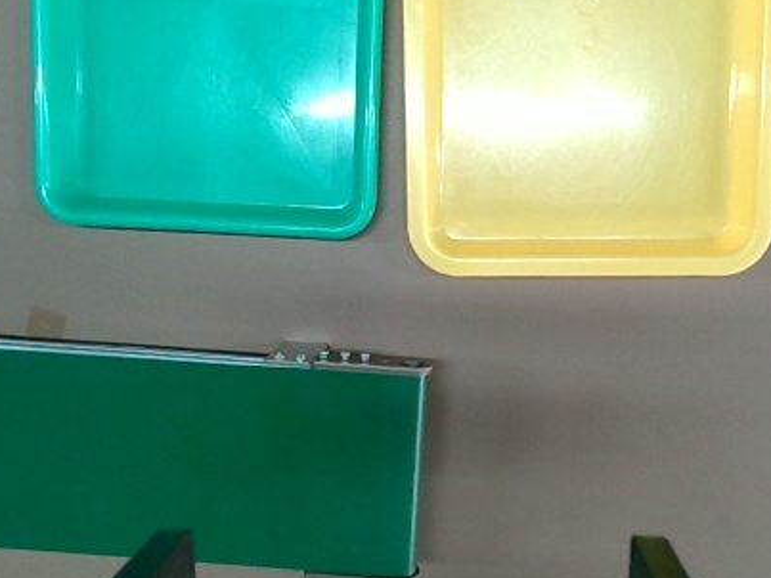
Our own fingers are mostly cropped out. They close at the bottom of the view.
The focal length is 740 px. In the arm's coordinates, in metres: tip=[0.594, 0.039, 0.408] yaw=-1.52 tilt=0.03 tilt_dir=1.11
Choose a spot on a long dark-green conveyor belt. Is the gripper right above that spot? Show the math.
Long dark-green conveyor belt: at (138, 452)
Where the gripper would land: (463, 308)
Gap right in the picture ≈ -0.230 m
Gap up in the picture ≈ -0.092 m
Picture right, in the arm's axes = (cos(yaw), sin(yaw)) = (cos(-1.52), sin(-1.52)) = (0.051, -0.999)
Picture up, in the arm's axes = (-sin(yaw), cos(yaw)) = (0.999, 0.051)
Move = gap right × picture right + gap up × picture up = -0.230 × (0.051, -0.999) + (-0.092) × (0.999, 0.051) = (-0.104, 0.225) m
New position = tip + move = (0.594, 0.039) + (-0.104, 0.225) = (0.490, 0.264) m
Length of the move = √((-0.104)² + 0.225²) = 0.248 m
Lined up (within 0.02 m)? 0.248 ≥ 0.02, so no
